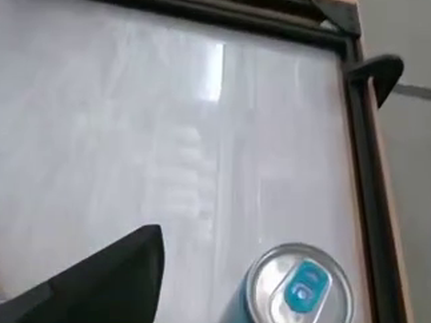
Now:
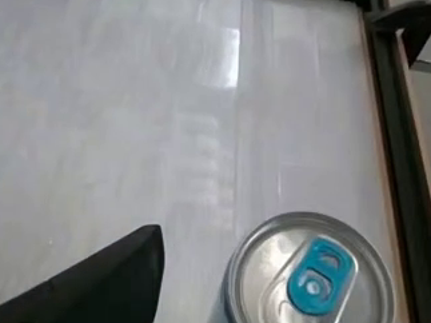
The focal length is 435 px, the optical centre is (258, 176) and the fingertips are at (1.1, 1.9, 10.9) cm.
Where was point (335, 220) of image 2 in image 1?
[316, 249]
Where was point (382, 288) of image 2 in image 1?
[347, 295]
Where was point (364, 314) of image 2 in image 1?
[335, 312]
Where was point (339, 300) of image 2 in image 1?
[319, 303]
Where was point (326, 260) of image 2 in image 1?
[310, 277]
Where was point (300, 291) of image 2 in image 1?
[293, 297]
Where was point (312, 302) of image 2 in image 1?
[301, 304]
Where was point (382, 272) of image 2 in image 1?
[347, 284]
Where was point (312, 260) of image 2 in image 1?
[301, 277]
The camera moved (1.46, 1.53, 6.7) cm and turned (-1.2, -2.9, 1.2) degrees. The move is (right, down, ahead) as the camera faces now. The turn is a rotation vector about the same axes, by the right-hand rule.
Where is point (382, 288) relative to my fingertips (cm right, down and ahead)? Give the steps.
Match in image 1: (347, 295)
Lens distortion: small
Corrected for the turn = (347, 295) rotated by (1.2, 2.9, -1.2) degrees = (372, 284)
Disparity in x = 372 − 382 = -10 px
Pixels from centre = 372 − 258 = 114 px
Depth = (focal length × move right − pixels from centre × move ahead) / disparity = (435 × 1.46 − 114 × 6.7) / (-10) = (635.1 − 763.8) / (-10) = -128.7 / (-10) = 12.9 cm
Right of the camera = (x − centre x) × depth / focal length = (382 − 258) × 12.9 / 435 = 3.7 cm
Down from the camera = (y − centre y) × depth / focal length = (288 − 176) × 12.9 / 435 = 3.3 cm
From the fingertips = (right, down, depth) − fingertips = (3.7, 3.3, 12.9) − (1.1, 1.9, 10.9) = (2.6, 1.4, 2.0) cm
Would closing now pinch that exact spot? no
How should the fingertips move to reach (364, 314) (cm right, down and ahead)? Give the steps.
Match in image 1: (335, 312)
Lens distortion: small, but there's too little parallax to triangulate reliably
Depth ≈ 13.4 cm
Right of the camera = (x − centre x) × depth / focal length = (364 − 258) × 13.4 / 435 = 3.3 cm
Down from the camera = (y − centre y) × depth / focal length = (314 − 176) × 13.4 / 435 = 4.3 cm
From the fingertips = (right, down, depth) − fingertips = (3.3, 4.3, 13.4) − (1.1, 1.9, 10.9) = (2.2, 2.4, 2.5) cm
Would closing now pinch that exact spot? no
